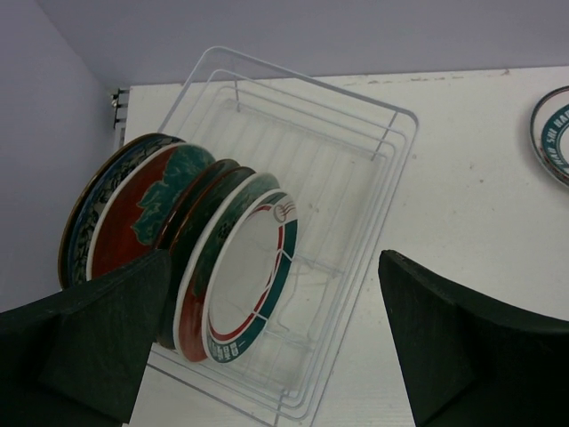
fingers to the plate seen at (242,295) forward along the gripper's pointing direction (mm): 112
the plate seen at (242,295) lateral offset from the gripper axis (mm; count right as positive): -48
